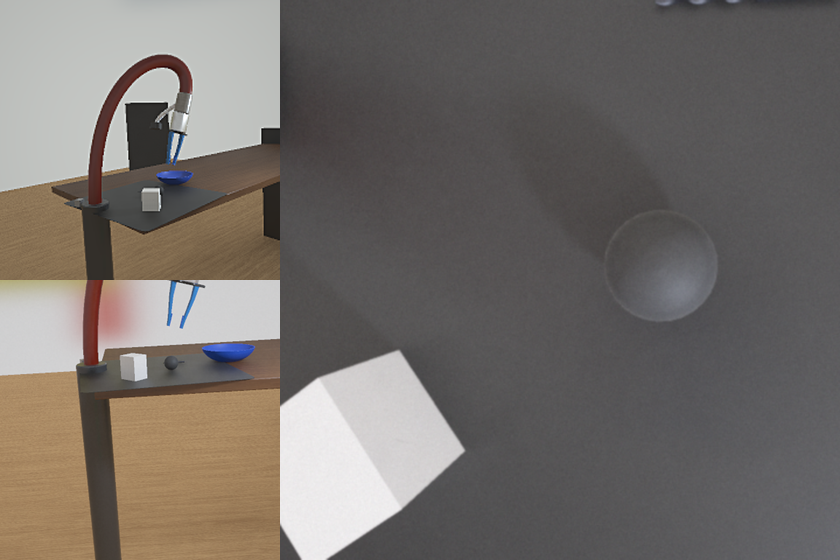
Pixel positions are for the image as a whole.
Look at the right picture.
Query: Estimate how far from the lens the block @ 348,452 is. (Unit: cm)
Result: 20.1 cm
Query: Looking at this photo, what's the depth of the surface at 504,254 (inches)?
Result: 9.9 in
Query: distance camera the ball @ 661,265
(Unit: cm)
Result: 19.9 cm
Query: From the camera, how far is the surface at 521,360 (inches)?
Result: 9.9 in
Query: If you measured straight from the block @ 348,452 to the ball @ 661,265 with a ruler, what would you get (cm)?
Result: 12.3 cm
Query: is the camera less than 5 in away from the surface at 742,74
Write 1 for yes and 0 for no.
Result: 0
